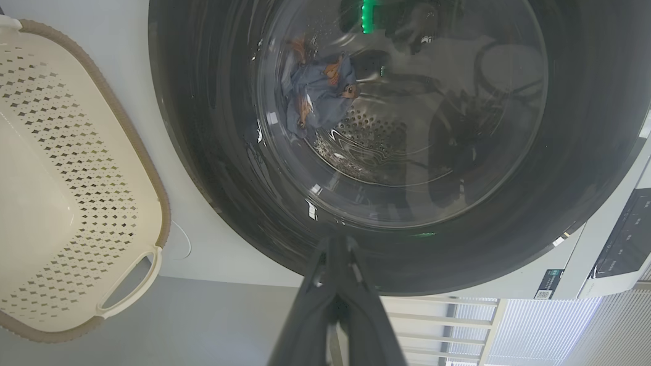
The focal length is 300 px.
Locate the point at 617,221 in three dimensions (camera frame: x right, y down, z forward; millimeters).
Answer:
(341, 44, 320)

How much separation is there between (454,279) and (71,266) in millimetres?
495

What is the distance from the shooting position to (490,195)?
1.055ft

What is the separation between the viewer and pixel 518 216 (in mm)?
312

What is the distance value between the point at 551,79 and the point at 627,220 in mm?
213

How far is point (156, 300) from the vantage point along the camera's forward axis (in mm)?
562

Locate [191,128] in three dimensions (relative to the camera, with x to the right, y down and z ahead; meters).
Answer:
(-0.140, -0.057, 0.329)

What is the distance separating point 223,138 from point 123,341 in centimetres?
41.1

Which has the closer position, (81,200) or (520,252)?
(520,252)

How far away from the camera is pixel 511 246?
0.324 m

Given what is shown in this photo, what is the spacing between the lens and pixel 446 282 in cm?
36.3

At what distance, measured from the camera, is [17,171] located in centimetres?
38.3

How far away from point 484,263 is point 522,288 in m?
0.121

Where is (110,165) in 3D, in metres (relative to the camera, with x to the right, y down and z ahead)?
(-0.281, -0.023, 0.409)

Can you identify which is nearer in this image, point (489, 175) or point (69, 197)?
point (489, 175)

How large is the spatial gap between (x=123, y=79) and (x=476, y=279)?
47.5cm

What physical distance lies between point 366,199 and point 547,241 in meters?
0.209

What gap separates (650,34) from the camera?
19.2cm

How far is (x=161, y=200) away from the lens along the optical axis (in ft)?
1.423

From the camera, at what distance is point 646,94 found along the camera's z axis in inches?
8.28
